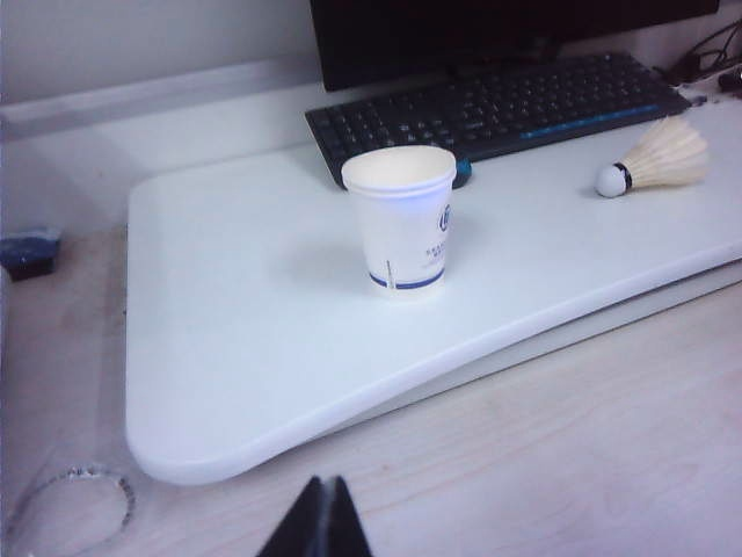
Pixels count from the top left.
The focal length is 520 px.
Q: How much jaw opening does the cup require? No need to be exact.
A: 6 centimetres
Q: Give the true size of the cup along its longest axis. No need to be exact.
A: 10 centimetres
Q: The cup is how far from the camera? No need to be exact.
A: 33 centimetres
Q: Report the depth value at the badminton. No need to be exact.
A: 46 centimetres
